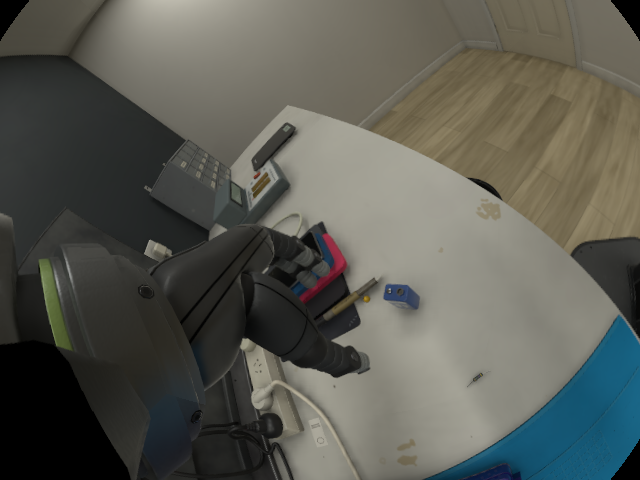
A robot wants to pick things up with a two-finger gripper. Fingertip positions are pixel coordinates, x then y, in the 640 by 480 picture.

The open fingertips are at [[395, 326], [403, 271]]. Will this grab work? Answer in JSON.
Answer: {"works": true}

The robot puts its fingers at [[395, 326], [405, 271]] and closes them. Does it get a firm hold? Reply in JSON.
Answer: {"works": true}

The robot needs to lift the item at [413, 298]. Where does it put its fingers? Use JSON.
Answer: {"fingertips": [[400, 316], [407, 281]]}

